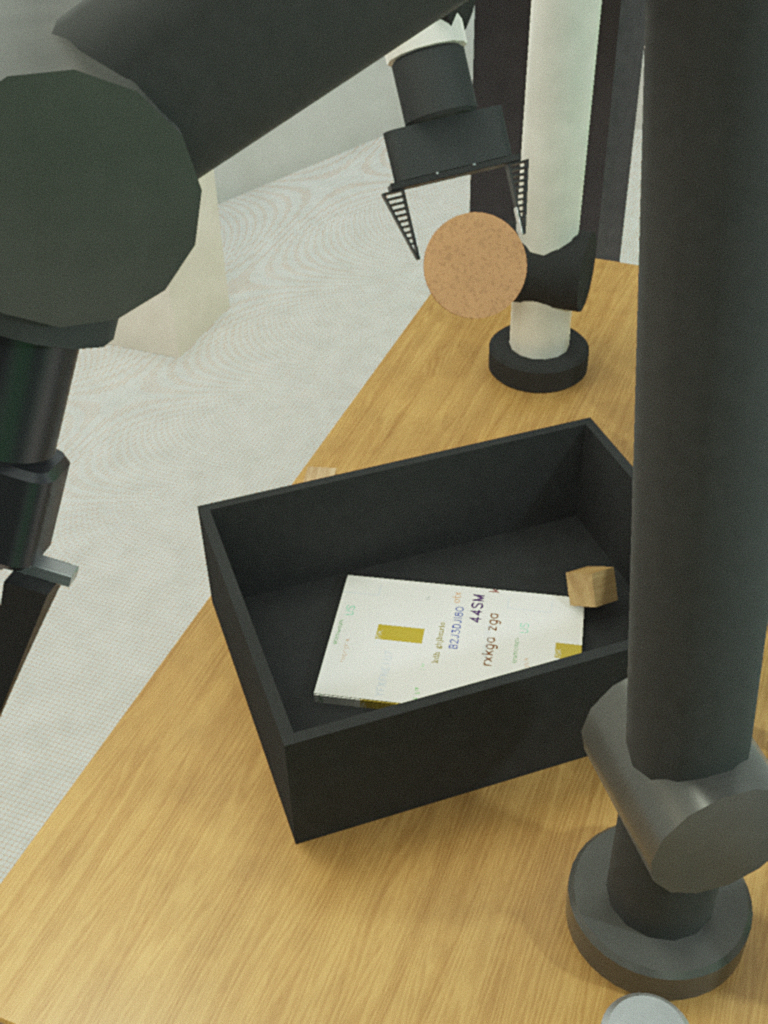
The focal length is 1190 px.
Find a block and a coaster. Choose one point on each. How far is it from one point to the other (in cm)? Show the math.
Block: pixel (591, 586), depth ≈ 109.9 cm
Coaster: pixel (475, 265), depth ≈ 106.7 cm
Difference across the image ≈ 31.1 cm
Depth difference = 109.9 - 106.7 = 3.2 cm
Distance = sqrt(difference across the image^2 + depth difference^2) = sqrt(31.1^2 + 3.2^2) = 31.3 cm
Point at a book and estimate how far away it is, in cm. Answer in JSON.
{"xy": [437, 639], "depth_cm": 109.8}
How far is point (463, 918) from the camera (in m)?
0.89
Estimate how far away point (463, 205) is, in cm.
387.9
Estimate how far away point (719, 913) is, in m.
0.85
